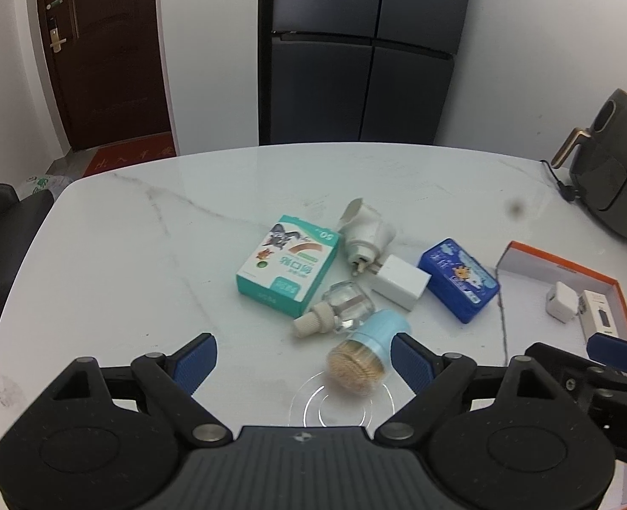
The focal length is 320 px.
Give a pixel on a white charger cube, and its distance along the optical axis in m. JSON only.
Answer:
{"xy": [399, 282], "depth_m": 0.310}

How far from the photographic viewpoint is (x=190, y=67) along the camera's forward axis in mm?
946

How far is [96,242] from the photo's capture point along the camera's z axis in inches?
13.72

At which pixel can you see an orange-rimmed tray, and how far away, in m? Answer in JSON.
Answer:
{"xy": [561, 260], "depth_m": 0.328}

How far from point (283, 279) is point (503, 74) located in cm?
126.3

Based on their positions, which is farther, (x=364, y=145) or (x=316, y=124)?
(x=316, y=124)

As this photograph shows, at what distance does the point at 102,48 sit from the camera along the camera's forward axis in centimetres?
133.2

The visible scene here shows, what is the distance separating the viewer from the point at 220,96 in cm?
106.4

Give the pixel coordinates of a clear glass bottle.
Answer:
(340, 309)

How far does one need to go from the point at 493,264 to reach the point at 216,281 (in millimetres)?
345

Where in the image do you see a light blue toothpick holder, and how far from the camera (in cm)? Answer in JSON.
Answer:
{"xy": [367, 349], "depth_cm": 23.7}

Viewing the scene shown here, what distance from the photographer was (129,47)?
139.2cm

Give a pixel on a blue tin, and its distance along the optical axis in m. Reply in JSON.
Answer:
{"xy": [459, 279], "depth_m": 0.311}

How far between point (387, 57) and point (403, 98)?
21.3 centimetres

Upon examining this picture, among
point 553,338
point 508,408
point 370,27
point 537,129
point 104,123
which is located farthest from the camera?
point 104,123

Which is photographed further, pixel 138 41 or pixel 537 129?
pixel 138 41

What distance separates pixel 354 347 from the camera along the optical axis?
24.1cm

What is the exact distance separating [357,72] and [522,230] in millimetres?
991

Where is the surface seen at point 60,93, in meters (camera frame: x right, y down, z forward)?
(-1.698, -1.119, 1.427)

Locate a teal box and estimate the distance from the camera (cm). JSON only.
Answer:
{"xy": [289, 270], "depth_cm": 30.2}

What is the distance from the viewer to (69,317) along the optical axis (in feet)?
0.897

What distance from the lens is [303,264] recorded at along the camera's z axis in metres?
0.309

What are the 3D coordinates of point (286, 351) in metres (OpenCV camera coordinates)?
(-0.024, 0.088, 0.279)
